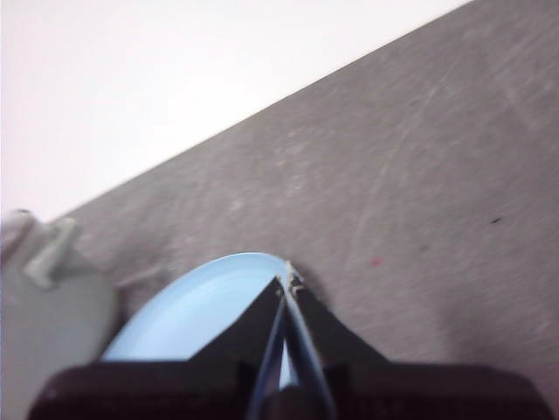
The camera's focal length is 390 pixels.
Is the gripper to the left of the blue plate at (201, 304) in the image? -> No
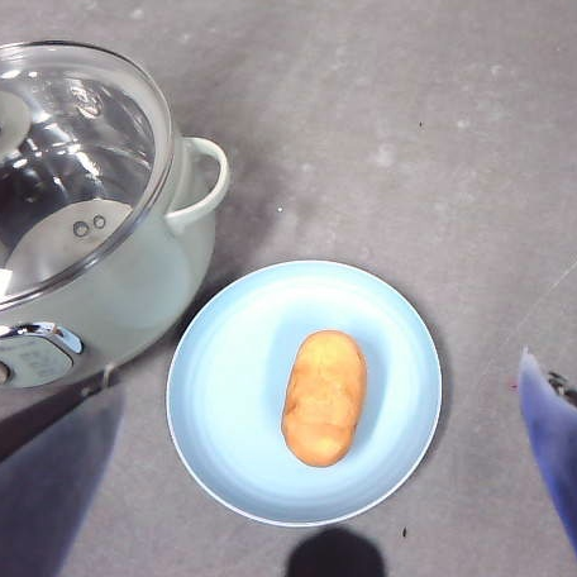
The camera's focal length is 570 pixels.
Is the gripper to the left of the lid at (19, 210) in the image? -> No
